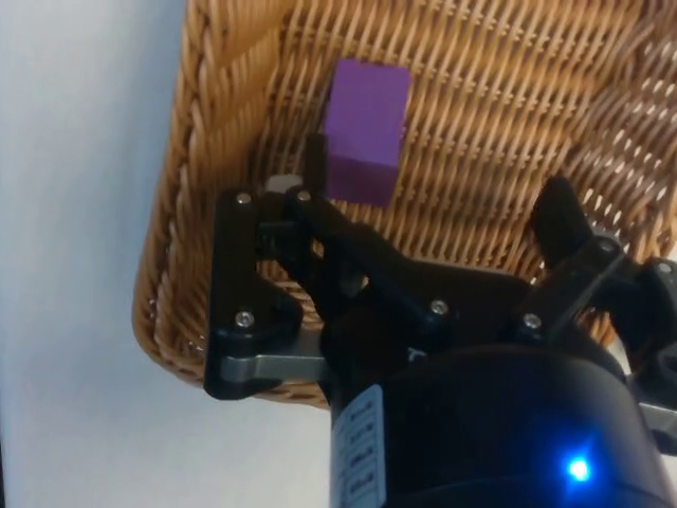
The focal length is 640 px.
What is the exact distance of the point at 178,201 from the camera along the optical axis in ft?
0.766

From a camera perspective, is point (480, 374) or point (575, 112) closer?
point (480, 374)

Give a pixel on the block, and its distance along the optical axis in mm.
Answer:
[364, 130], 245 mm

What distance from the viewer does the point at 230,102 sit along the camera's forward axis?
0.232 meters

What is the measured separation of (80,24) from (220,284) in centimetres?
17.1

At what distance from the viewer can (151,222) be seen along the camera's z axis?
23.8 cm

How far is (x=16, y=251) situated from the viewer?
0.323 metres

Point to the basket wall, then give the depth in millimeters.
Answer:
(212, 160), 237 millimeters

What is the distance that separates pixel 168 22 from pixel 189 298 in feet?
0.374

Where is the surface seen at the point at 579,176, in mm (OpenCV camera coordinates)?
(101, -38, 273)

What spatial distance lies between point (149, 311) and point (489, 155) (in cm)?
15.7

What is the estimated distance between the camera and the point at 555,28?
25.5 cm

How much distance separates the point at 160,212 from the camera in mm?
235

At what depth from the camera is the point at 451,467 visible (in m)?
0.101

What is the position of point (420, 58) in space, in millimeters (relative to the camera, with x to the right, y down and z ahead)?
(32, -83, 260)

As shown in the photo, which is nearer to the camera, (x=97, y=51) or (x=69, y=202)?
(x=97, y=51)

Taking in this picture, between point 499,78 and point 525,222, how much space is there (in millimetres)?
67

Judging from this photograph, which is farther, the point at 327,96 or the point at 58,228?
the point at 58,228

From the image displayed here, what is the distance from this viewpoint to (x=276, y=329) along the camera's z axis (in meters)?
0.145
